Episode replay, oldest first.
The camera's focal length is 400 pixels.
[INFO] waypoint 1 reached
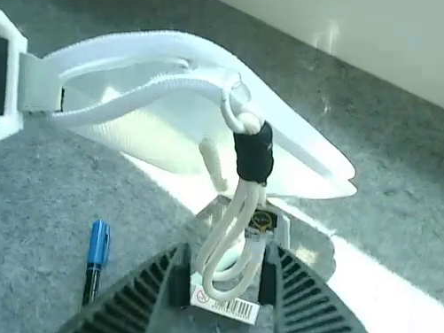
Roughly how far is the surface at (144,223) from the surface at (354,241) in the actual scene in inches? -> 7.3 inches.
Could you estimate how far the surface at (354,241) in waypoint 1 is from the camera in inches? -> 13.7 inches.
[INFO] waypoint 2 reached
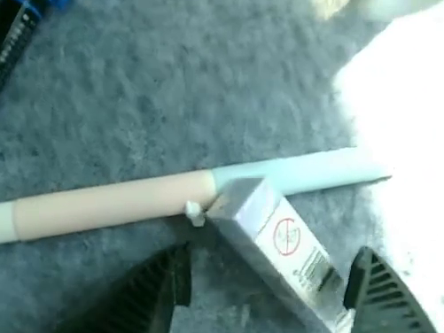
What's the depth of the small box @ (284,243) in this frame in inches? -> 4.6 inches.
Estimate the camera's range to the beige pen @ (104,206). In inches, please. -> 4.7 inches.
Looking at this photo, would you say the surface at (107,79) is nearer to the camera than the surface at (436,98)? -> Yep.
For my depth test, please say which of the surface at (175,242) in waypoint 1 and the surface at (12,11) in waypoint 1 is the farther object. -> The surface at (12,11) in waypoint 1.
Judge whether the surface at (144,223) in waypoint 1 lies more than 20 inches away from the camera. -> Nope.
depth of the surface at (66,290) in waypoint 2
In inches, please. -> 4.8 inches.
